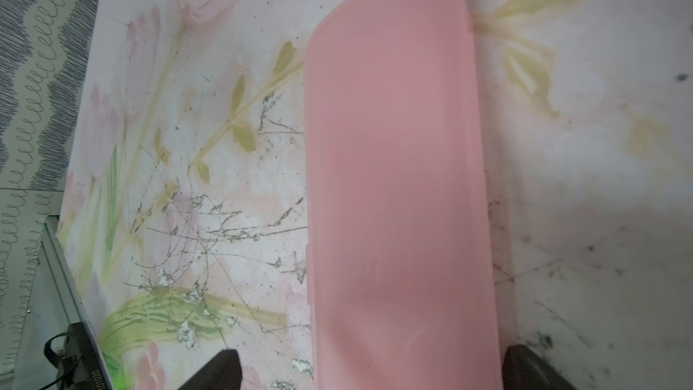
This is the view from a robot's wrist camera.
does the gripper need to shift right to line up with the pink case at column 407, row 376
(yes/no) yes
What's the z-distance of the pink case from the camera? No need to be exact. approx. 10 cm
